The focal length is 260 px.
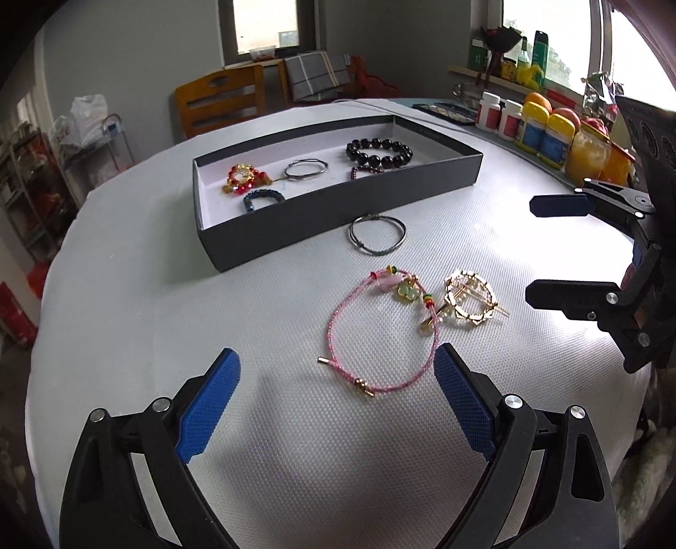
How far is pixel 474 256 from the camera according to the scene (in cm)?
18.9

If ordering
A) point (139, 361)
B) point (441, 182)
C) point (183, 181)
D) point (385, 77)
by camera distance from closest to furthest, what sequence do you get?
point (139, 361) → point (441, 182) → point (183, 181) → point (385, 77)

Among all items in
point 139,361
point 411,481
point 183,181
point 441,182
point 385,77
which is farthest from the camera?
point 385,77

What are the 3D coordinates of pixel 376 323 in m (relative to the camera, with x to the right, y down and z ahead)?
(0.023, 0.027, 0.153)

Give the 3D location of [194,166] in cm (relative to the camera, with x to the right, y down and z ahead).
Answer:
(-16.2, -12.8, 24.3)

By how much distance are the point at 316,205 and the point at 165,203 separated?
224mm

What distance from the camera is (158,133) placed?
86.9 cm

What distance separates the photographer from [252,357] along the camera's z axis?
140 millimetres

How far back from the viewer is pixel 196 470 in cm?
9.4

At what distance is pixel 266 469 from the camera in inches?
3.89

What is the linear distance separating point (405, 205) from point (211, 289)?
18.5cm

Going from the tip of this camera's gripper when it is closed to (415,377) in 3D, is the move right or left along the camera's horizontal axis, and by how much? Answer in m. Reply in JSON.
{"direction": "right", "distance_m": 0.042}

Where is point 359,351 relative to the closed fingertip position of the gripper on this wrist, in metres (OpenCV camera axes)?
(0.012, 0.006, 0.012)

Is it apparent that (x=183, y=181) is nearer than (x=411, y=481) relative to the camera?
No

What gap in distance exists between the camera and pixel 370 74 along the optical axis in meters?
1.099

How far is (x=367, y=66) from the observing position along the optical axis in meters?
1.063

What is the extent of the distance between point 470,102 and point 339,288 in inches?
33.45

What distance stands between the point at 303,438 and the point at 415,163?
31.2 centimetres

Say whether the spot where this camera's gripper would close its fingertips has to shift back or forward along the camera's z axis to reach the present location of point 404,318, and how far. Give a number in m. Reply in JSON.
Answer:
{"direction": "forward", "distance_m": 0.025}

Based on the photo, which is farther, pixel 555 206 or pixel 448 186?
pixel 448 186

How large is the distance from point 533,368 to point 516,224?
0.160m

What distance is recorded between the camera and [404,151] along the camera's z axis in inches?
11.60

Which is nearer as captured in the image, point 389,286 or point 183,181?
point 389,286

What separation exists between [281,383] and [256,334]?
3.6 cm

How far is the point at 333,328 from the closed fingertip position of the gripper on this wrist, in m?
0.023

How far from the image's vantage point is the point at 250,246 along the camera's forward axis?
181 mm

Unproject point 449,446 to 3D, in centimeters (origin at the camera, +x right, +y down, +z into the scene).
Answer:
(5.6, 8.4, 10.2)
